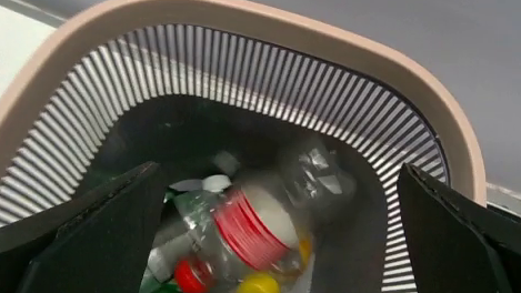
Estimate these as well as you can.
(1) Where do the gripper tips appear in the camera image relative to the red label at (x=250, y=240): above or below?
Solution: above
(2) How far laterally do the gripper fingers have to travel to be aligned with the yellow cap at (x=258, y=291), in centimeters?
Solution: left: 2.6 cm
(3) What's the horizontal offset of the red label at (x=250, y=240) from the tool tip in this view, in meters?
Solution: left: 0.033 m
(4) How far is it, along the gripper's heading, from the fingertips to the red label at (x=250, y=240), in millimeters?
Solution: 68 mm
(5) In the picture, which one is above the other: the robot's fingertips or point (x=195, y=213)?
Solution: the robot's fingertips
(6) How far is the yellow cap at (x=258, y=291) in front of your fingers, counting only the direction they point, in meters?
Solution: 0.032 m
